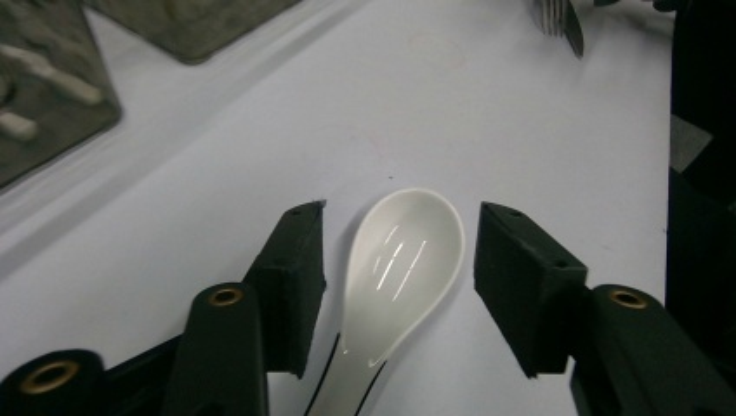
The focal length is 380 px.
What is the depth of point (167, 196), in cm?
15.9
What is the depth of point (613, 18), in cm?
34.9
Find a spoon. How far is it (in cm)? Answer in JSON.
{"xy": [407, 250], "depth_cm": 16.5}
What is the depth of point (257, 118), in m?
0.193
